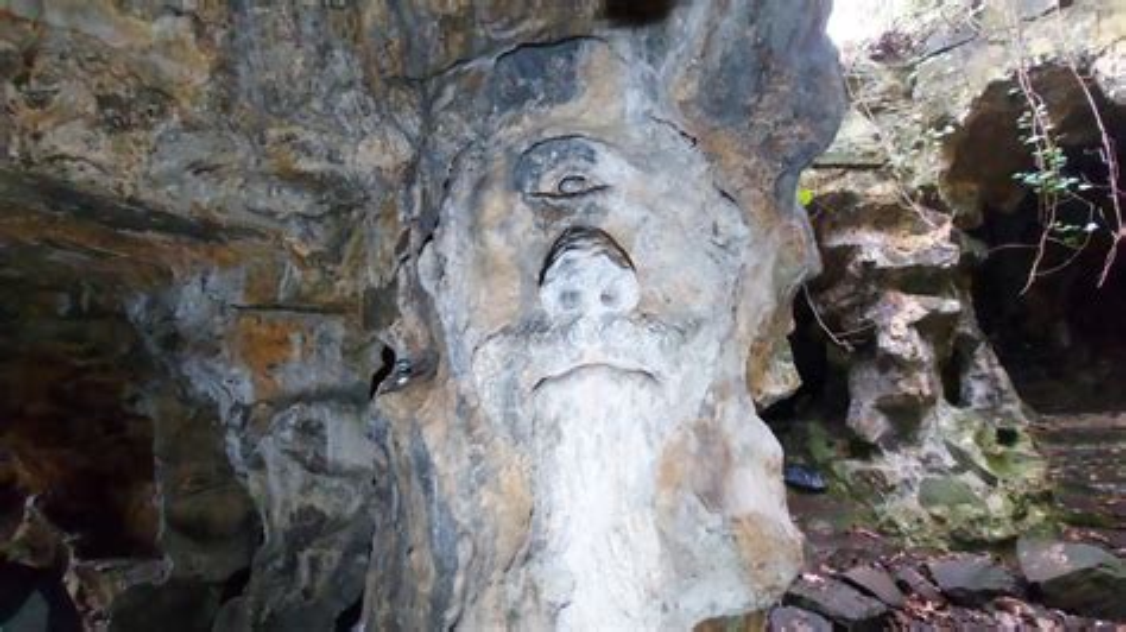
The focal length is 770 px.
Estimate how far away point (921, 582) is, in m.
4.469
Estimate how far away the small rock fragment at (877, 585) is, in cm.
440.6
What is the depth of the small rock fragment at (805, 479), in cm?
556.4
